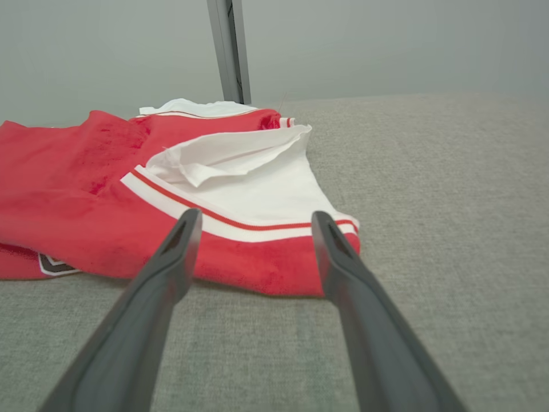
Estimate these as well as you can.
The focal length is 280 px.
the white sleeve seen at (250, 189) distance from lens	19.1 cm.
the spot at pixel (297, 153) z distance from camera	22.3 cm.
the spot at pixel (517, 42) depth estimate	55.5 cm.
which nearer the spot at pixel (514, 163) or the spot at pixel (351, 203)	The spot at pixel (351, 203).
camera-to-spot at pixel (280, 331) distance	13.5 cm.
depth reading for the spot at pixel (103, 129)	24.8 cm.
